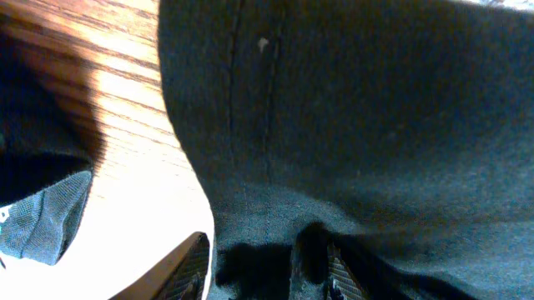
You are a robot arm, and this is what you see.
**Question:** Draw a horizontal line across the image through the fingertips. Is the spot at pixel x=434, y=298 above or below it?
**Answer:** Below.

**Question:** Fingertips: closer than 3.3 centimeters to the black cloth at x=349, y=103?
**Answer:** No.

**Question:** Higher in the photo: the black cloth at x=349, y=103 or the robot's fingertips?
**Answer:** The black cloth at x=349, y=103.

